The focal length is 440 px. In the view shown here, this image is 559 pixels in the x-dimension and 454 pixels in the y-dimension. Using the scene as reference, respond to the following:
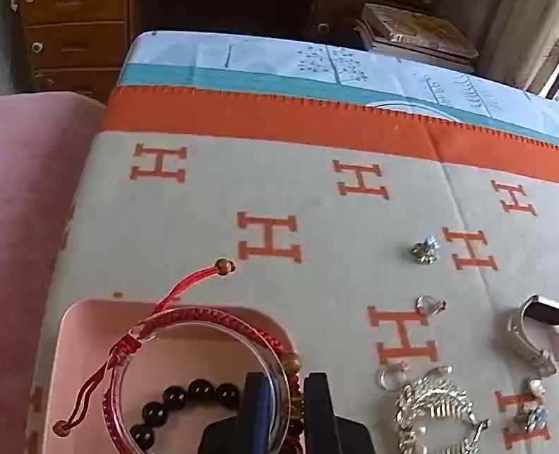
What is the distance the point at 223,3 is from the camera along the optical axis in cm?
112.1

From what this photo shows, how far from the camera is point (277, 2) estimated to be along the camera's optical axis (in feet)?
3.656

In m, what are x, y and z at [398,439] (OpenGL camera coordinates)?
(0.075, -0.132, -0.240)

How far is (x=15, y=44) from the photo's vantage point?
43.92 inches

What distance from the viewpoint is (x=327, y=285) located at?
0.999 ft

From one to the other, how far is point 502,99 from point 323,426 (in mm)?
607

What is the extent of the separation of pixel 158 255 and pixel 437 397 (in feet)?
0.713

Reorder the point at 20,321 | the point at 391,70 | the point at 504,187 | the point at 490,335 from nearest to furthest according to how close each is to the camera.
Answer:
the point at 490,335
the point at 20,321
the point at 504,187
the point at 391,70

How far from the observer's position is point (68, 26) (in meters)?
1.054

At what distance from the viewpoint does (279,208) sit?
344 millimetres

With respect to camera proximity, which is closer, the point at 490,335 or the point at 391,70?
the point at 490,335

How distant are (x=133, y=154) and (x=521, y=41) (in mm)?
798

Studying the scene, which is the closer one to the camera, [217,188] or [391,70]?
[217,188]

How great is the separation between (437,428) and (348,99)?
1.143ft

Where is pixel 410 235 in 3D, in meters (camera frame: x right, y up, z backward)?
(0.108, -0.006, -0.348)

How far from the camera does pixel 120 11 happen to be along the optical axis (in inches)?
41.31

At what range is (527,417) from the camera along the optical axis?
0.252 meters
